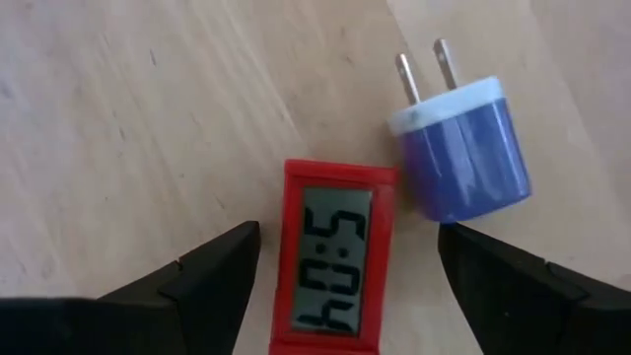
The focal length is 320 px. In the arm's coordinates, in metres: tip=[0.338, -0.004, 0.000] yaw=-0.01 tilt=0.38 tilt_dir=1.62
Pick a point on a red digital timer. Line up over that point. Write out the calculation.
Red digital timer: at (330, 266)
Going straight down, the gripper lands at: (348, 232)
Gap right in the picture ~ -0.006 m
Gap up in the picture ~ -0.010 m
Picture right, in the arm's axes = (cos(yaw), sin(yaw)) = (cos(-0.01), sin(-0.01)) = (1.000, -0.010)
Picture up, in the arm's axes = (-sin(yaw), cos(yaw)) = (0.010, 1.000)
Move = gap right * picture right + gap up * picture up = -0.006 * (1.000, -0.010) + (-0.010) * (0.010, 1.000) = (-0.006, -0.010) m
New position = tip + move = (0.338, -0.004) + (-0.006, -0.010) = (0.332, -0.014) m
Distance to move = sqrt((-0.006)**2 + (-0.010)**2) = 0.012 m
Lined up to begin with (within 0.02 m)? 0.012 < 0.02, so yes
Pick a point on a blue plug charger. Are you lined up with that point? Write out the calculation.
Blue plug charger: at (458, 148)
Going straight down, the gripper lands at: (348, 232)
Gap right in the picture ~ 0.029 m
Gap up in the picture ~ 0.026 m
Picture right, in the arm's axes = (cos(yaw), sin(yaw)) = (cos(-0.01), sin(-0.01)) = (1.000, -0.010)
Picture up, in the arm's axes = (-sin(yaw), cos(yaw)) = (0.010, 1.000)
Move = gap right * picture right + gap up * picture up = 0.029 * (1.000, -0.010) + 0.026 * (0.010, 1.000) = (0.029, 0.026) m
New position = tip + move = (0.338, -0.004) + (0.029, 0.026) = (0.367, 0.022) m
Distance to move = sqrt(0.029**2 + 0.026**2) = 0.039 m
Lined up (within 0.02 m)? 0.039 >= 0.02, so no
